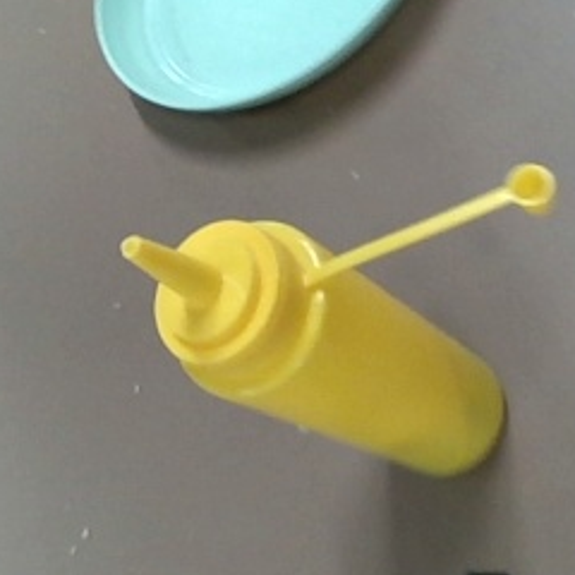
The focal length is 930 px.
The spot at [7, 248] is 0.0 cm above the tabletop.
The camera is 32.3 cm above the tabletop.
